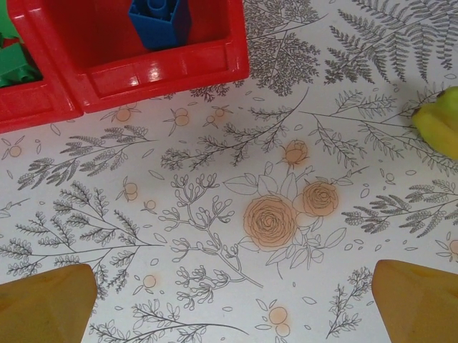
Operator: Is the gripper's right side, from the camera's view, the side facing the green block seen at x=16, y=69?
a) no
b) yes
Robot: a
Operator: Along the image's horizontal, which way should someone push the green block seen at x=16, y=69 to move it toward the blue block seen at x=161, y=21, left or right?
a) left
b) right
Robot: b
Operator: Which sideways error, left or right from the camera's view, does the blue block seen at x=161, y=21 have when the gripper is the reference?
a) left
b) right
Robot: a
